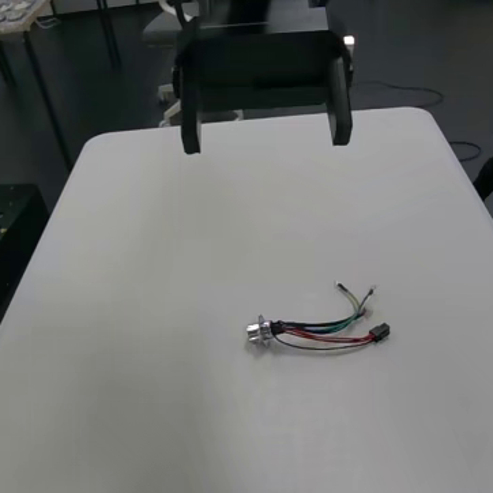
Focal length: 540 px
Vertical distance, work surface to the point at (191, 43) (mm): 371
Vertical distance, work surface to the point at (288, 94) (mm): 326
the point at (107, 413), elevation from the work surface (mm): 0
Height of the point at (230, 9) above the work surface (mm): 384
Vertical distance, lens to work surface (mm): 477
